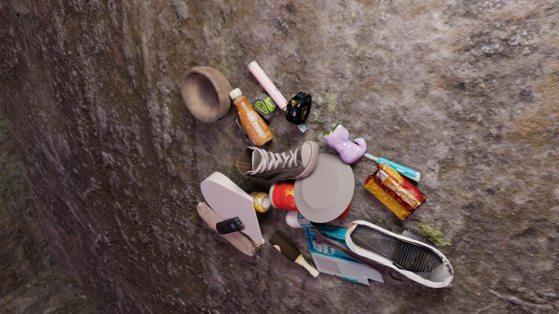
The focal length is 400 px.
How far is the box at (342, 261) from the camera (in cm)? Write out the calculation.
Edges: (305, 228), (383, 281)
Actual size across the view ≈ 26.8 cm
Size in pixels = √((383 - 305)² + (281 - 228)²) = 94 px
Distance from the camera = focal length × actual size / size in pixels = 400 × 26.8 / 94 = 114.0 cm
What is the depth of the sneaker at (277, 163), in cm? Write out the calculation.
Edges: (236, 166), (317, 159)
Actual size across the view ≈ 21.3 cm
Size in pixels = √((317 - 236)² + (166 - 159)²) = 81 px
Distance from the camera = focal length × actual size / size in pixels = 400 × 21.3 / 81 = 105.2 cm
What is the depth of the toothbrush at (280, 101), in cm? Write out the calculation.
Edges: (250, 62), (304, 132)
Actual size across the view ≈ 22.6 cm
Size in pixels = √((304 - 250)² + (132 - 62)²) = 88 px
Distance from the camera = focal length × actual size / size in pixels = 400 × 22.6 / 88 = 102.7 cm
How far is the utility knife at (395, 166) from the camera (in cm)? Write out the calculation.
Edges: (365, 153), (420, 178)
Actual size across the view ≈ 14.0 cm
Size in pixels = √((420 - 365)² + (178 - 153)²) = 60 px
Distance from the camera = focal length × actual size / size in pixels = 400 × 14.0 / 60 = 93.3 cm
